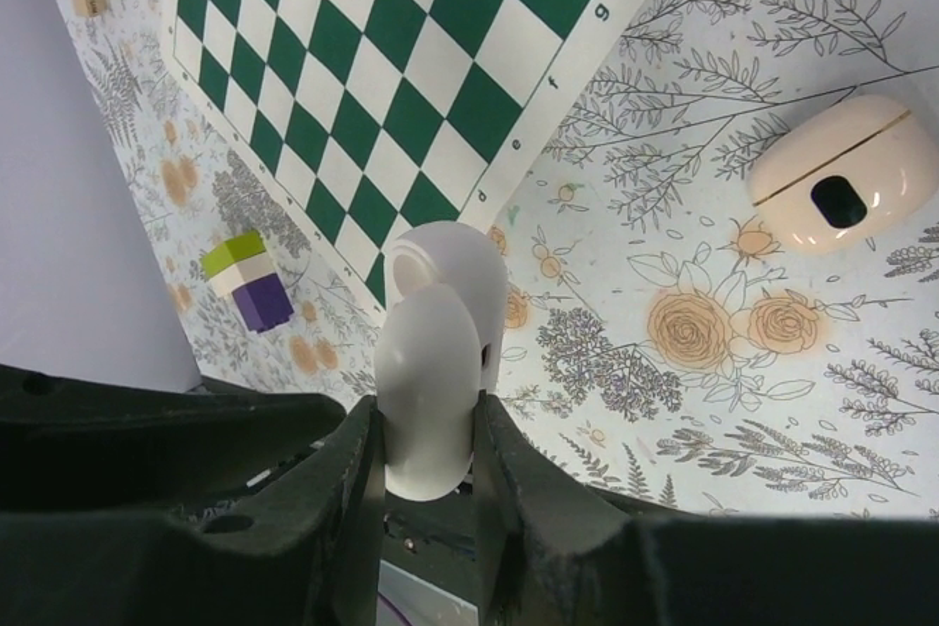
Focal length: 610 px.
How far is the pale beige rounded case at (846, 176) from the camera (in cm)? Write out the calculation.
Actual span ~ 4.4 cm
Opposite edges: (812, 119), (879, 231)
Span in pixels = sqrt((879 - 812)**2 + (231 - 119)**2) = 131 px
Depth = focal length * actual span / span in pixels = 610 * 4.4 / 131 = 20.5 cm
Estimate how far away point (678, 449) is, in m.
0.316
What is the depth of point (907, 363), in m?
0.230
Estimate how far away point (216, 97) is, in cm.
48.1
